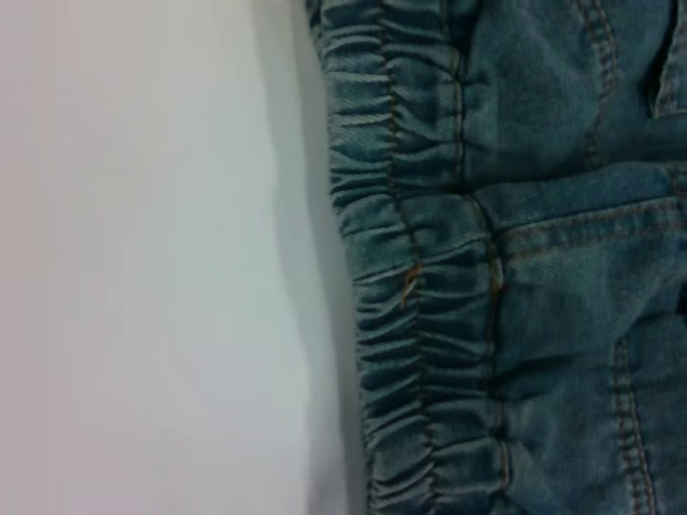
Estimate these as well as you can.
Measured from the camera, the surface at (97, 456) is 0.167 m away.
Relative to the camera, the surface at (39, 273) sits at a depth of 0.164 m.
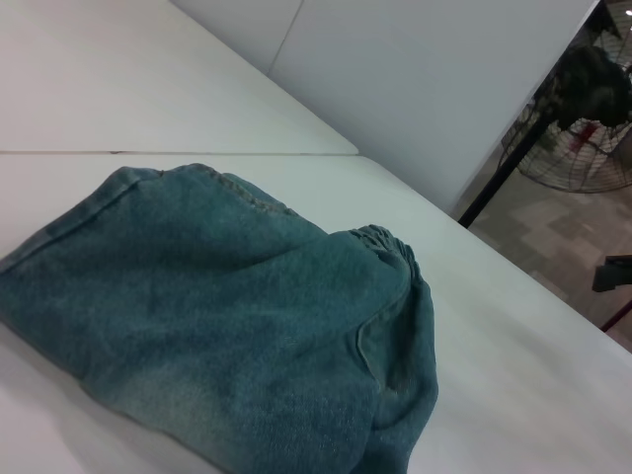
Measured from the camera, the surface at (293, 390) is 0.292 m away.
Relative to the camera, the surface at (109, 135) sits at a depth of 0.524 m.
